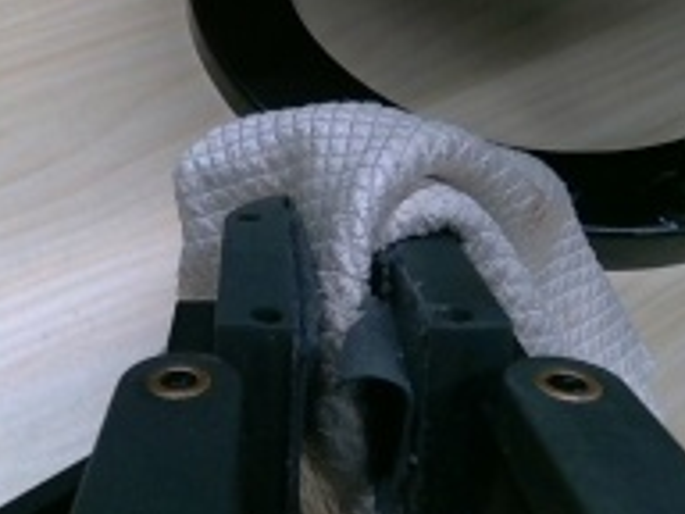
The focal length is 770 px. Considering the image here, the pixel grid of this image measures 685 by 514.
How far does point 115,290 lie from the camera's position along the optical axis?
8.91 inches

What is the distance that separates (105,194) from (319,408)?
0.570 feet

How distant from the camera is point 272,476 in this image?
82 mm

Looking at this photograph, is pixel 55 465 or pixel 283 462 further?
pixel 55 465

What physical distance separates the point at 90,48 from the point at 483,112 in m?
0.148

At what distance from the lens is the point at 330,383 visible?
0.302ft

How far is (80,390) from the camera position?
0.208 m

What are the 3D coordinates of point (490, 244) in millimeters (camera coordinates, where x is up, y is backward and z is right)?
(2, -113, 21)

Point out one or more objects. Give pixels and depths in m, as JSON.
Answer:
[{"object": "white cloth", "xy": [397, 180], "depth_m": 0.110}]

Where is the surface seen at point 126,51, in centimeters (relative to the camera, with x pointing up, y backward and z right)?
(7.8, -28.3, -8.2)

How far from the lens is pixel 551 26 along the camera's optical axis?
319mm

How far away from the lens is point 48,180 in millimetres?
244

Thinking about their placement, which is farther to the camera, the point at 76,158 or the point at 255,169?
the point at 76,158

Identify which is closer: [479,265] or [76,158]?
[479,265]

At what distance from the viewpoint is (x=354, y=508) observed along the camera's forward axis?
93 mm

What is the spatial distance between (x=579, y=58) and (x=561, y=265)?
19.6 cm

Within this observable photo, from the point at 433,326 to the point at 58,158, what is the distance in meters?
0.203

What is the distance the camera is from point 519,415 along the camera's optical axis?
7.3 centimetres
